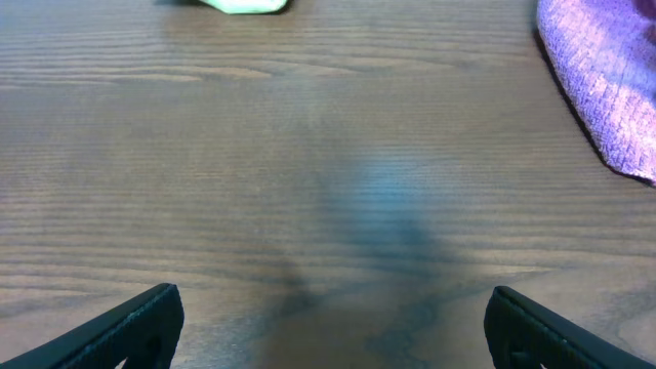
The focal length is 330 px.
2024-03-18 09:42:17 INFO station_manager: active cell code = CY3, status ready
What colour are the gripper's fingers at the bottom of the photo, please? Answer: Black
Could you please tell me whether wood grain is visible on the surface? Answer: Yes, wood grain is visible on the surface.
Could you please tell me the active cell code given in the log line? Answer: CY3
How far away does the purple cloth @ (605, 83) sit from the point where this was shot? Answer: 25.3 cm
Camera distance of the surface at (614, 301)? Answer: 18.5 cm
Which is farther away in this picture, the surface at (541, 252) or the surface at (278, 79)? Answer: The surface at (278, 79)
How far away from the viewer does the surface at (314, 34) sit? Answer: 32.1 cm
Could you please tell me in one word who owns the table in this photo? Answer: Unknown
